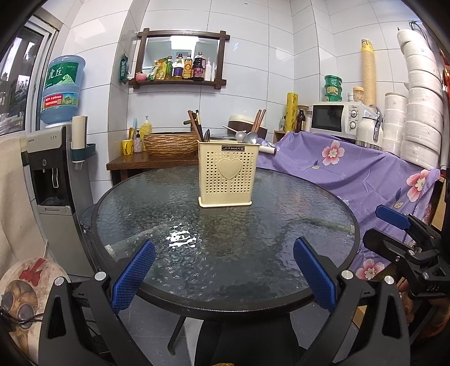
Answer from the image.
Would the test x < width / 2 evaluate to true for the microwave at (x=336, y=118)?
No.
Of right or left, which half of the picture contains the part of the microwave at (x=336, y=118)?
Right.
